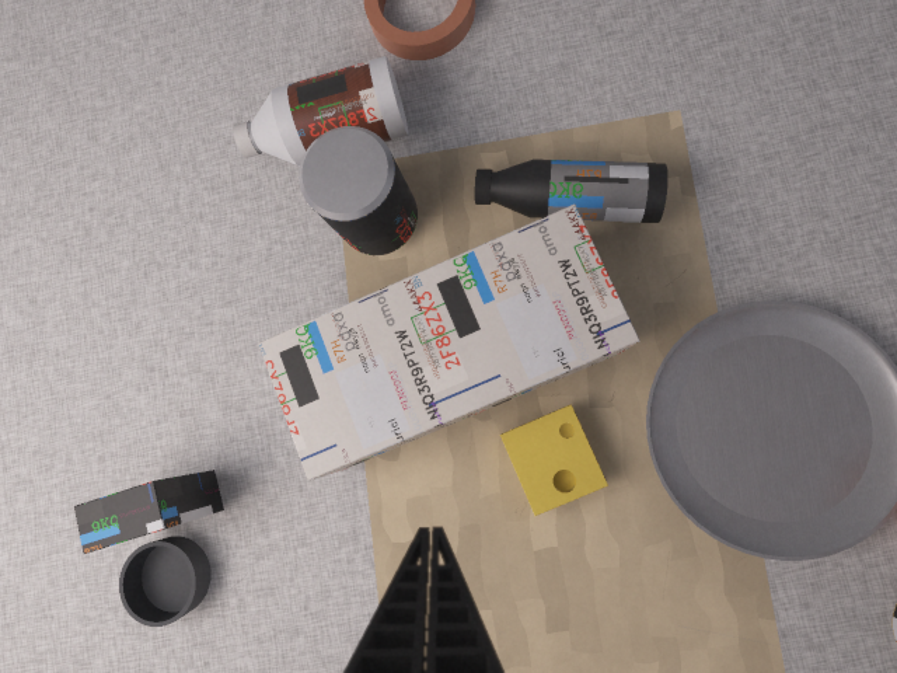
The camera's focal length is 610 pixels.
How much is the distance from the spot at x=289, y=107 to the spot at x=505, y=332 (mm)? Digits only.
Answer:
268
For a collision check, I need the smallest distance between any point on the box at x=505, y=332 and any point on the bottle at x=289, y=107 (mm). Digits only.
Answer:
138
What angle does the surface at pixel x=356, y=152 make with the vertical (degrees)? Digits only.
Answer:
90
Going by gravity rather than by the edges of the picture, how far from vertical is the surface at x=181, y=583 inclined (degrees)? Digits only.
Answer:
90
